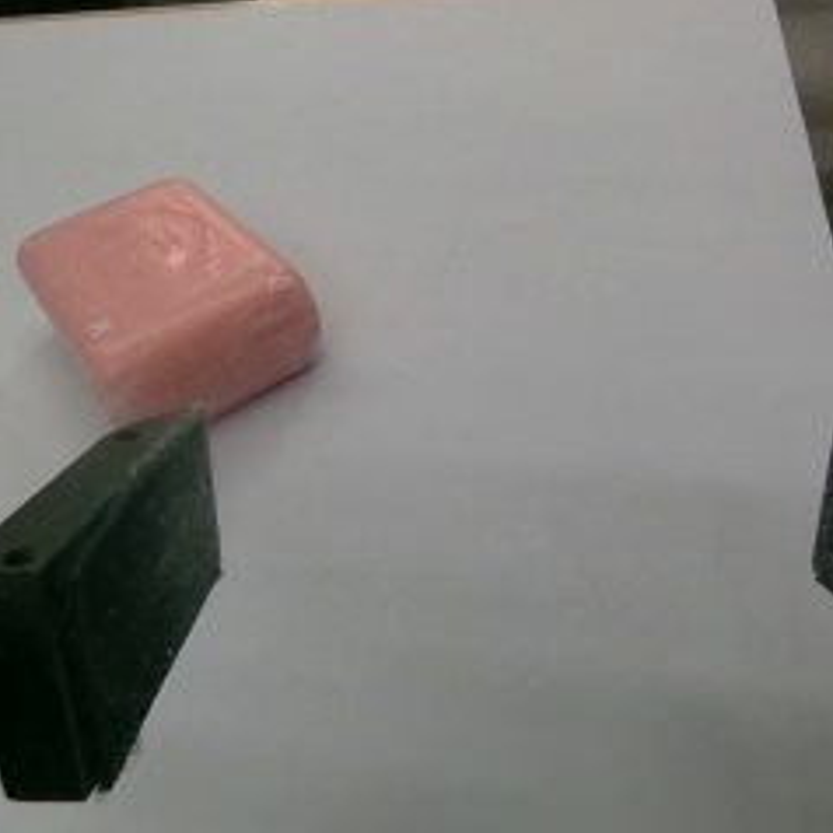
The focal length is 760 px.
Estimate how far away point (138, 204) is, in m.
0.20
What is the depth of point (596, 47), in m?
0.32
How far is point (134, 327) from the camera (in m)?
0.17
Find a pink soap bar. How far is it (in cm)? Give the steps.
Location: (183, 313)
Endpoints: (75, 351), (266, 249)
Span in the image = sqrt((266 - 75)^2 + (351 - 249)^2) = 217 px
Real span ≈ 4.8 cm
Distance from the camera = focal length * real span / span in the image = 760 * 4.8 / 217 = 16.8 cm
